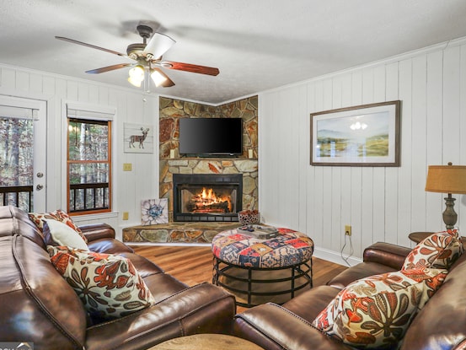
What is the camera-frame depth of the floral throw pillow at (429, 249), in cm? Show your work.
Edges: (408, 254), (462, 252)
Physical span parallel to the image plane ≈ 28.4 cm
Apparent span = √((462 - 408)² + (254 - 252)²) = 54 px
Focal length ≈ 280 px
Distance = focal length · physical span / apparent span = 280 · 28.4 / 54 = 147.3 cm
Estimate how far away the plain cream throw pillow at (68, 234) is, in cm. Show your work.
Edges: (44, 238), (87, 244)
Physical span parallel to the image plane ≈ 25.2 cm
Apparent span = √((87 - 44)² + (244 - 238)²) = 43 px
Distance = focal length · physical span / apparent span = 280 · 25.2 / 43 = 164.1 cm
